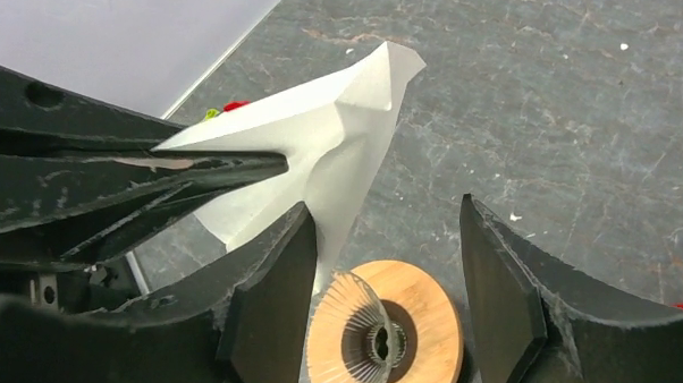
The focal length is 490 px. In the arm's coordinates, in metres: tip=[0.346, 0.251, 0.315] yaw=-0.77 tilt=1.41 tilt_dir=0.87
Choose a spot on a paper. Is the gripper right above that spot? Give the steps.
Paper: pixel (323, 121)
Going straight down, the gripper lands at: (536, 346)
Gap right in the picture: about -0.014 m
Gap up in the picture: about 0.023 m
Picture right, in the arm's axes = (cos(yaw), sin(yaw)) = (cos(-0.77), sin(-0.77)) = (0.718, -0.696)
Picture up, in the arm's axes = (-sin(yaw), cos(yaw)) = (0.696, 0.718)
Move = gap right * picture right + gap up * picture up = -0.014 * (0.718, -0.696) + 0.023 * (0.696, 0.718) = (0.006, 0.026) m
New position = tip + move = (0.346, 0.251) + (0.006, 0.026) = (0.352, 0.277) m
Length of the move = sqrt(0.006^2 + 0.026^2) = 0.027 m
Lined up (within 0.02 m)? 0.027 >= 0.02, so no
